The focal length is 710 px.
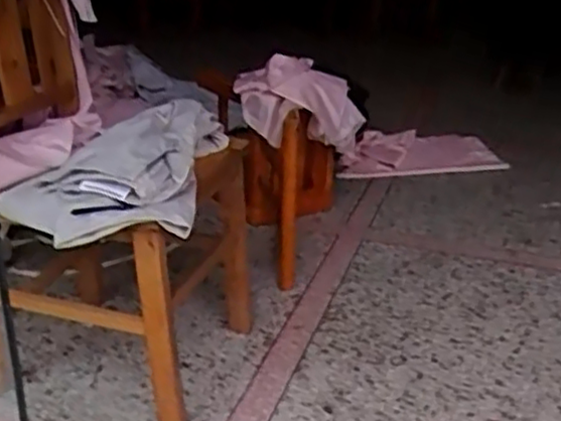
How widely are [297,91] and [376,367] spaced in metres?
0.714

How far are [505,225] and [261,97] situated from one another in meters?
0.708

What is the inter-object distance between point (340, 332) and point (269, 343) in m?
0.148

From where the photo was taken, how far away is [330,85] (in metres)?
1.784

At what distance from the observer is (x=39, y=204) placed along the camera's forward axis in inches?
41.75

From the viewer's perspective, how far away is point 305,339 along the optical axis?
1.435 metres

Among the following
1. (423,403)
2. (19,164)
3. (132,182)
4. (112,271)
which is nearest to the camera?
(132,182)

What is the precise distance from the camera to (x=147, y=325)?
3.689 feet

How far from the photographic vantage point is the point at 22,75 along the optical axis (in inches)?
47.41

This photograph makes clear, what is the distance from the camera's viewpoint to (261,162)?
5.941 feet

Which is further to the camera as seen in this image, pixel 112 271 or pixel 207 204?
pixel 112 271

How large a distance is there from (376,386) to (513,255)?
1.957 ft

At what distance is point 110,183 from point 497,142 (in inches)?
59.60

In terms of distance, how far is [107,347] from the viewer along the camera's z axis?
1391 mm

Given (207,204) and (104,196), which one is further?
(207,204)

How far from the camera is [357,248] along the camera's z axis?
1766 mm

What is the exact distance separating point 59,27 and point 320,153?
2.589ft

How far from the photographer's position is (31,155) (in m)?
1.154

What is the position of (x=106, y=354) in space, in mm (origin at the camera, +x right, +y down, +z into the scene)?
(-335, 276, 1377)

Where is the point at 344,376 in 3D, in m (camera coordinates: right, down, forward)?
(0.120, 0.309, 1.324)

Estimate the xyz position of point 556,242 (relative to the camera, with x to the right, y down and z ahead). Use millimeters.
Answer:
(688, 79, 1763)

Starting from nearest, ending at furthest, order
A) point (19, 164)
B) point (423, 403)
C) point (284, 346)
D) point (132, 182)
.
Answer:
point (132, 182) → point (19, 164) → point (423, 403) → point (284, 346)

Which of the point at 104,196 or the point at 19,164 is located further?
the point at 19,164
